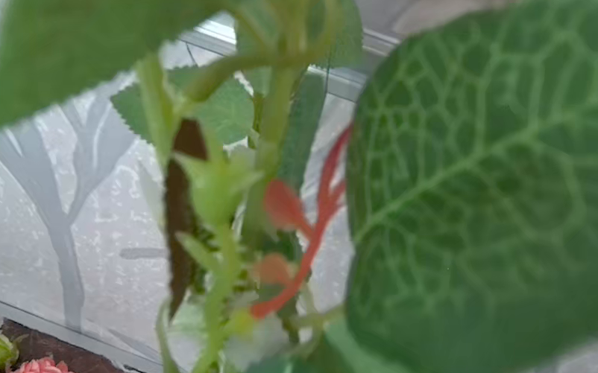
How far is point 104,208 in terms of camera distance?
443 mm

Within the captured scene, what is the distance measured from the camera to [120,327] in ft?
1.77

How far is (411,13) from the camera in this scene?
28.0cm

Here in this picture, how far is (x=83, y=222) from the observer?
45.9 centimetres

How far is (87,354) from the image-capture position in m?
0.53

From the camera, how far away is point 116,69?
0.06 meters

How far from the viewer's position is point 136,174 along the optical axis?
1.346 feet
